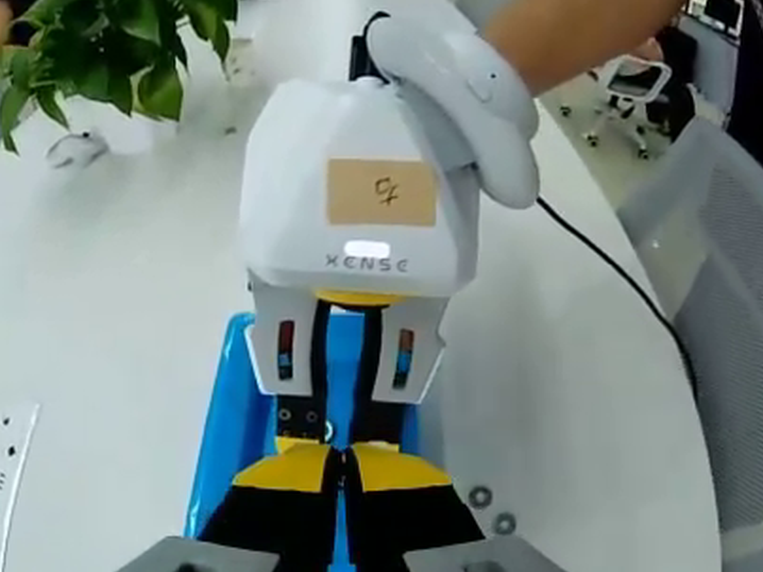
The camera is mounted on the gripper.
Operator: Is more or less of the potted plant found on the photo's left half than on its right half?
Robot: more
Operator: If a grasp were aimed at the exact centre of this view, on which side of the potted plant would the gripper close, left or right?
Robot: right
Operator: Which way should the camera pan to push the blue container at <240, 423> further from the centre of the view, right or left?
Robot: right
